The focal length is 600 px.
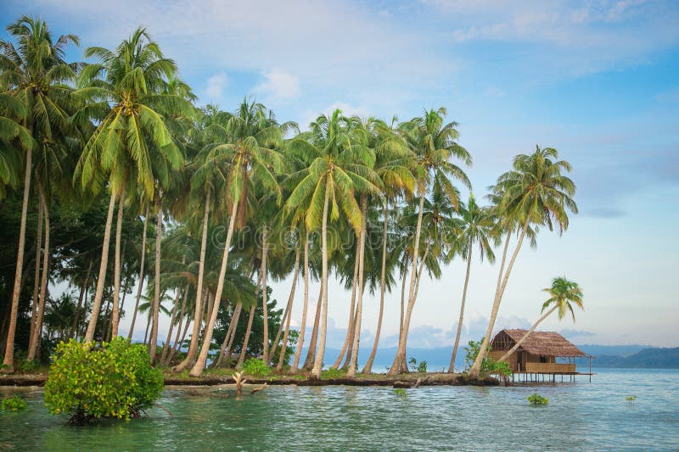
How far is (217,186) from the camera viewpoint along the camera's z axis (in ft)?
116

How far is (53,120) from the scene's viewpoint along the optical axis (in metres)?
28.3

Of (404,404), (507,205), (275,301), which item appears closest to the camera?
(404,404)

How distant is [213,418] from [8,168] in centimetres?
1403

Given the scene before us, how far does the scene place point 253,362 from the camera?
3634 centimetres

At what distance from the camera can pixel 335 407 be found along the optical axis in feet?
80.9

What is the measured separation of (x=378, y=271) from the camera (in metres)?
46.7

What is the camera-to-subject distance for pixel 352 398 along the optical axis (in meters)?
28.6

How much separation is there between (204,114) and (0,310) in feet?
53.0

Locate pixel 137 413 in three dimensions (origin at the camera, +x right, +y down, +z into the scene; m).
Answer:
(-6.39, 5.92, 18.97)

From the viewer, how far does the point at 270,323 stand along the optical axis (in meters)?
49.4

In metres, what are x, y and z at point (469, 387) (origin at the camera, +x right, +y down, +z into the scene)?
(8.98, 11.12, 41.44)

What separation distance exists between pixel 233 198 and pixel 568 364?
118ft

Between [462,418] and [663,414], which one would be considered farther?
[663,414]

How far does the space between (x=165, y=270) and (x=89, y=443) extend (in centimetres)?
2428

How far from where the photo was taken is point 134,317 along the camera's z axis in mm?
43031

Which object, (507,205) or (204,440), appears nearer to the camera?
(204,440)

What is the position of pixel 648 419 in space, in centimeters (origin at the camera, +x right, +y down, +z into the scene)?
(1319, 828, 2570)

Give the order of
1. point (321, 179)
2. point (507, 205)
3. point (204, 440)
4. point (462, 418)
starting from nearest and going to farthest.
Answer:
1. point (204, 440)
2. point (462, 418)
3. point (321, 179)
4. point (507, 205)

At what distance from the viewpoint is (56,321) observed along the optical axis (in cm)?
4306

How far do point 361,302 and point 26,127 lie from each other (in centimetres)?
2105

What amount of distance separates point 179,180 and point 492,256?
91.5ft

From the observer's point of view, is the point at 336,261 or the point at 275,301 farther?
the point at 275,301
